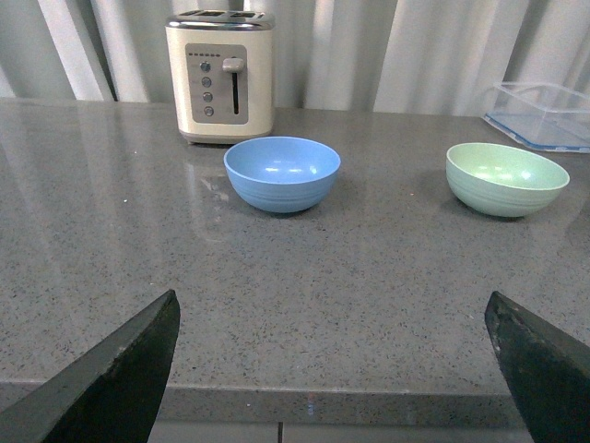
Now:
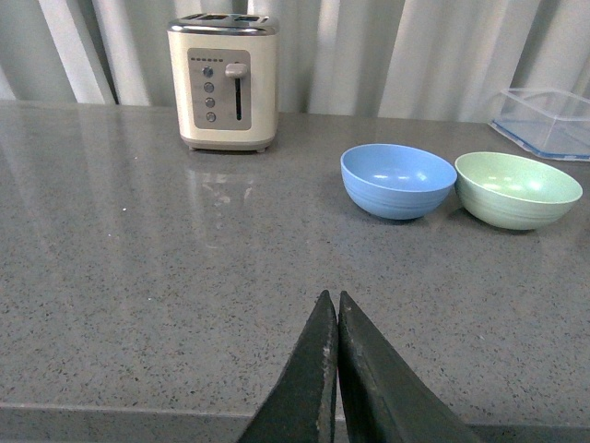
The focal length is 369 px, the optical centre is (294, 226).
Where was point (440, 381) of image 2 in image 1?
[430, 356]
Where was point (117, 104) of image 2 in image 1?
[116, 101]
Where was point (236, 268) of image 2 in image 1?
[235, 254]
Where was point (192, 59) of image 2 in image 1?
[189, 54]
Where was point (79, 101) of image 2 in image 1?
[78, 99]
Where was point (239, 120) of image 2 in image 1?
[236, 114]
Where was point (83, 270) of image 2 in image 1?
[86, 258]
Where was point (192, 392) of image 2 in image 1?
[193, 368]
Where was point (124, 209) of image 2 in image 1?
[125, 201]
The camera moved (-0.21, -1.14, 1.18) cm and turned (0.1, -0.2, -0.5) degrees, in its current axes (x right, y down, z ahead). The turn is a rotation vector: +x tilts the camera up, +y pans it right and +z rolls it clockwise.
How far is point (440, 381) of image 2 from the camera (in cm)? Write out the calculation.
Match in image 1: (430, 356)
Lens distortion: small
With the camera's turn undone = (430, 356) rotated by (-0.1, 0.2, 0.5) degrees = (430, 358)
Parallax in y = 358 - 381 = -23 px
Pixels from centre = 358 - 226 = 132 px
Depth = (focal length * move down - pixels from centre * move ahead) / parallax = (369 * (-1.14) - 132 * 1.18) / (-23) = (-420.66 - 155.76) / (-23) = -576.42 / (-23) = 25.1 cm
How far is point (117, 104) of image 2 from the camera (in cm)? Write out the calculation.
Match in image 1: (116, 101)
Lens distortion: small
With the camera's turn undone = (116, 101) rotated by (-0.1, 0.2, 0.5) degrees = (119, 100)
Parallax in y = 100 - 104 = -4 px, too small to triangulate
Depth: about 79.4 cm
